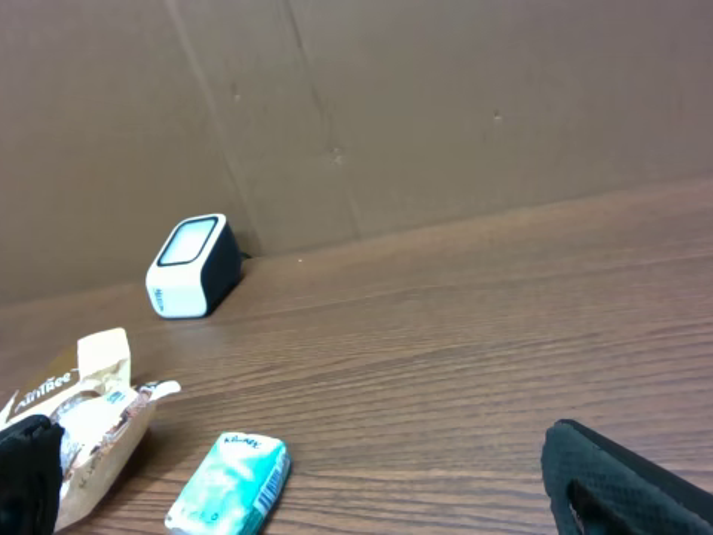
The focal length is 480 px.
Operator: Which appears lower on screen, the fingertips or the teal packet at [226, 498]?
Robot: The teal packet at [226, 498] is lower in the image.
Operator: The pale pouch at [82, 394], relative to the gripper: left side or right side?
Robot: My answer: left.
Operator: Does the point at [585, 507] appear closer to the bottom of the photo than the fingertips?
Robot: Yes.
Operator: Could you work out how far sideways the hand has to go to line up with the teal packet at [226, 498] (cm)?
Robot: Maybe 5.4 cm to the left.
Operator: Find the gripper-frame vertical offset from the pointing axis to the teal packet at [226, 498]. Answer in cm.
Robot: Move 18.1 cm down.
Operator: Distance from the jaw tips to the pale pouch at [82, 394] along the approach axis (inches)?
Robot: 9.6 in forward.
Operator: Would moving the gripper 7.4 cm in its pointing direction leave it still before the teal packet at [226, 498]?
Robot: Yes.
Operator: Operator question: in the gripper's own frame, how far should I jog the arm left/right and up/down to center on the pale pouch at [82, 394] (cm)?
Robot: Move 19.4 cm to the left and 19.2 cm down.
